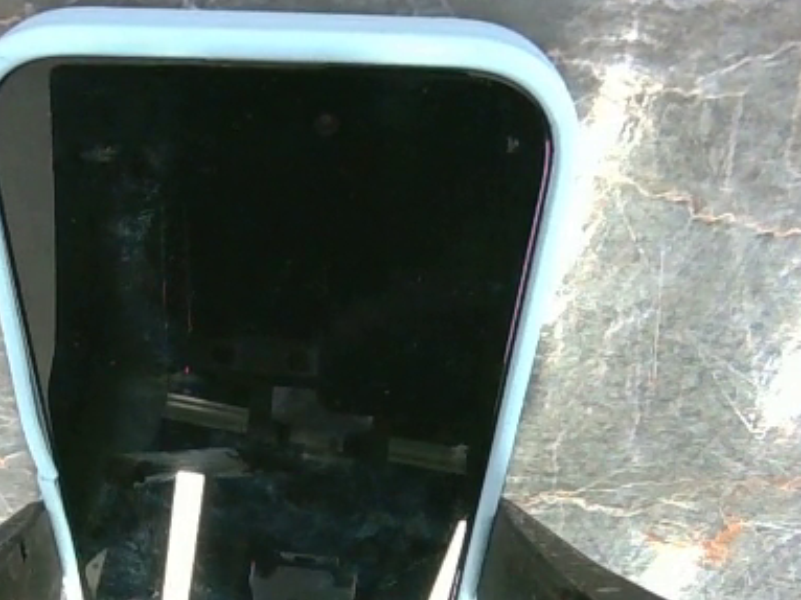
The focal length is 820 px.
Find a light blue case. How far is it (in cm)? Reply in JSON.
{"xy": [84, 32], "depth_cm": 9.6}
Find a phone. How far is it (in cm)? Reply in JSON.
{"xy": [268, 228], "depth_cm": 10.9}
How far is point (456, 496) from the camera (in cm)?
13.4
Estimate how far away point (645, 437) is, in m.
0.14
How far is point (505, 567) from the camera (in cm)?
12.4
